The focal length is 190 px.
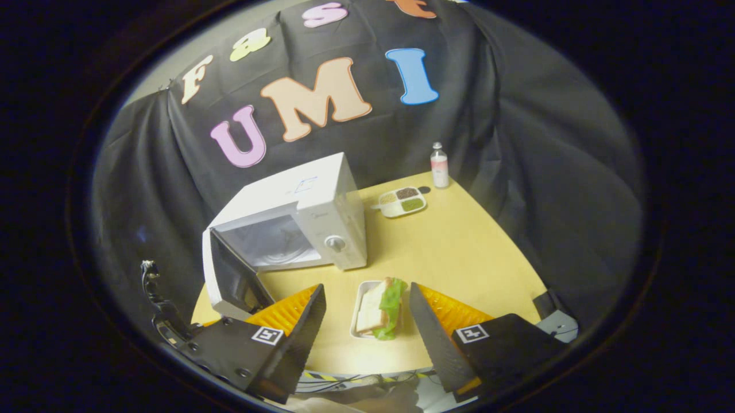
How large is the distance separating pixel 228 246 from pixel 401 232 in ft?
1.802

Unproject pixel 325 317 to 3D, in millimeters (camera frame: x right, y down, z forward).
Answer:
(-100, 288, 366)

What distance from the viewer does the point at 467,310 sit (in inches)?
3.56

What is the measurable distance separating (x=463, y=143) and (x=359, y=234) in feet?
2.137

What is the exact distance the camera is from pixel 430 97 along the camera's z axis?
567 mm

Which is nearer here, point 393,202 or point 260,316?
point 260,316

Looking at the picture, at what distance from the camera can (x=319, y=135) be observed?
2.124 ft

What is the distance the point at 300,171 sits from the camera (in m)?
0.520

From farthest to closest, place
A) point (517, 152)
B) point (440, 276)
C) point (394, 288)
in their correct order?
point (517, 152) > point (440, 276) > point (394, 288)

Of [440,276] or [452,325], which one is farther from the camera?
[440,276]

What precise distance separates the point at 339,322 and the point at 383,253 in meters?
0.241

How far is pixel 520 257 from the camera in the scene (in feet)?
1.071

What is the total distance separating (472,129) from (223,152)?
3.833 feet

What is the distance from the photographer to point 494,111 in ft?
1.909

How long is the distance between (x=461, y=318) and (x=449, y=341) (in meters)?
0.029

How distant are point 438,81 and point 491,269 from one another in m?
0.766

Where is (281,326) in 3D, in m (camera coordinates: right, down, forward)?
(-0.049, 0.074, 0.076)

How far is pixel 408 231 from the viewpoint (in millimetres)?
534

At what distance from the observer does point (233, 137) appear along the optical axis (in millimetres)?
596

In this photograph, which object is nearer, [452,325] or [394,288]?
[452,325]

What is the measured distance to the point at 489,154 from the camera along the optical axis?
73.5cm

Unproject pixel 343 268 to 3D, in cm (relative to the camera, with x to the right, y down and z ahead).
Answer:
(-6.5, 17.1, 46.4)

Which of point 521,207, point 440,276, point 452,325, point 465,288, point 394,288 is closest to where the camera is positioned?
point 452,325
